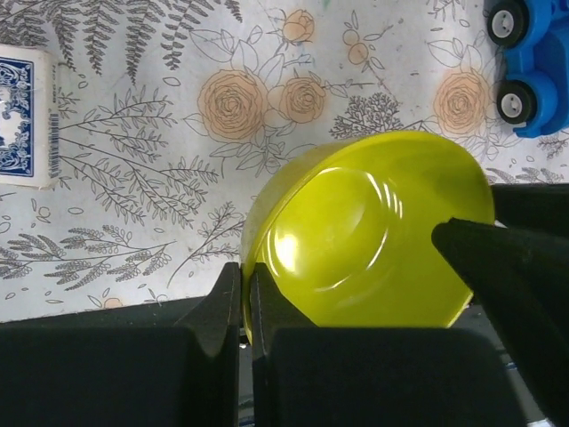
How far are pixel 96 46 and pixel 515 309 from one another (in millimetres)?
218

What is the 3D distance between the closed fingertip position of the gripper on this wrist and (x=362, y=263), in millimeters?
73

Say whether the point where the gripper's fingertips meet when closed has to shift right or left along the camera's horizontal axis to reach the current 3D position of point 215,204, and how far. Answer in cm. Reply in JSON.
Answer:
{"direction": "left", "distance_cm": 2.7}

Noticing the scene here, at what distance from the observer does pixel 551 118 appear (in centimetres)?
24.0

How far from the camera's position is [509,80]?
0.247 metres

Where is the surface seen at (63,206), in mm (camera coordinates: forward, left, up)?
(203, 123, 4)

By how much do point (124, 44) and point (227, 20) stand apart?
56mm

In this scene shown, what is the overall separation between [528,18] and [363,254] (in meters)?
0.162

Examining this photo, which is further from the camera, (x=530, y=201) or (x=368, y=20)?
(x=368, y=20)

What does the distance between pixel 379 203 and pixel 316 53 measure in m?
0.096

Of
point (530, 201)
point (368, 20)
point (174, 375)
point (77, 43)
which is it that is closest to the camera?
point (174, 375)

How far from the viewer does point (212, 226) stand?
0.228 meters

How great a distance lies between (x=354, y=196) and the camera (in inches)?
7.34

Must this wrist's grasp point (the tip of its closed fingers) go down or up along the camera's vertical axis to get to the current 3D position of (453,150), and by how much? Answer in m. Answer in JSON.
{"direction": "up", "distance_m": 0.043}

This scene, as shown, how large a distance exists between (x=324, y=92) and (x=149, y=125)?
0.103 meters

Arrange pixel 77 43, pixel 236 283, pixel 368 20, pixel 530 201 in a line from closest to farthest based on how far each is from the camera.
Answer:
pixel 236 283 < pixel 530 201 < pixel 77 43 < pixel 368 20

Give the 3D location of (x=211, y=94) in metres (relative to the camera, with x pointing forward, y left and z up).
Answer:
(0.211, 0.041, 0.066)

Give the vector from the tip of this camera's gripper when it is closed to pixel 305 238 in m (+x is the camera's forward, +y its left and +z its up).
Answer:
(0.036, -0.023, 0.008)

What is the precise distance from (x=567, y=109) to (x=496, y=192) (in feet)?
0.341

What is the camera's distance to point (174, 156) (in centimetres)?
21.3

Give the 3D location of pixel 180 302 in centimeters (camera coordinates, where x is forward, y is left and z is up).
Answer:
(23.4, 6.5, -5.5)

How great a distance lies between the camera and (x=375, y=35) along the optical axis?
0.749 ft

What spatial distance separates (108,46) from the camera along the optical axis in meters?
0.192

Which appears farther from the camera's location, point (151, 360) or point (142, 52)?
point (142, 52)

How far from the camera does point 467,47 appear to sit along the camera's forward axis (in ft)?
0.804

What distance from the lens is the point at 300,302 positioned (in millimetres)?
186

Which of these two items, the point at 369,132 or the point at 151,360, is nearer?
the point at 151,360
